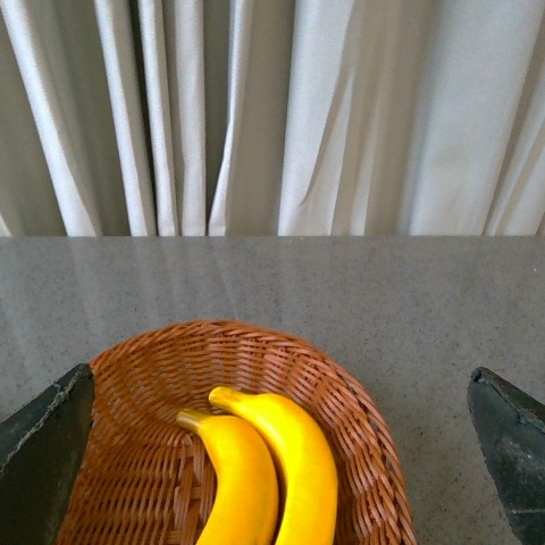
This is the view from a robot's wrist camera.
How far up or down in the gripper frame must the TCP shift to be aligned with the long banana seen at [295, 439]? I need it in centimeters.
Down by 16.6 centimeters
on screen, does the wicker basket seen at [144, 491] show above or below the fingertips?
Below
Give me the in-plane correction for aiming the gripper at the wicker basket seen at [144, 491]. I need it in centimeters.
Left by 7.8 centimeters / down by 21.5 centimeters
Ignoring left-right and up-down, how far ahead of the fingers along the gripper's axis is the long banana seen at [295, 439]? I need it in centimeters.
12.4 centimeters
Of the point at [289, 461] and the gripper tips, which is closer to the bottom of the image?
The point at [289, 461]
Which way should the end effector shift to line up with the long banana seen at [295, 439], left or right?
Right
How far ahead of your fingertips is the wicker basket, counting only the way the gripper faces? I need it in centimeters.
12.0 centimeters
